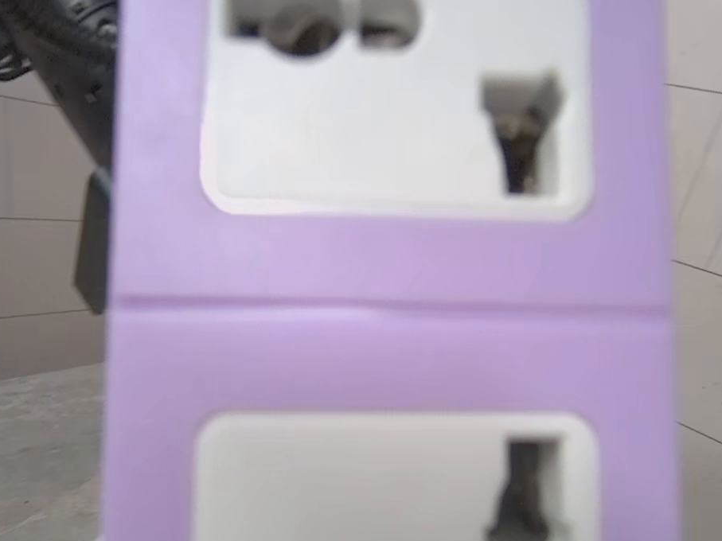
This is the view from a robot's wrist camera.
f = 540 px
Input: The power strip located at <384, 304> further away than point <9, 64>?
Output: No.
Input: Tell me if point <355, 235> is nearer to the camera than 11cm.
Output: Yes.
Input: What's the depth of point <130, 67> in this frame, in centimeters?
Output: About 5.8cm.
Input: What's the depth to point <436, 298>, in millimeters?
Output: About 53mm.
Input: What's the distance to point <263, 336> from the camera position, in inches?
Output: About 2.1in.
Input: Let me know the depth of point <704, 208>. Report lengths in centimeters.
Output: About 48.7cm.
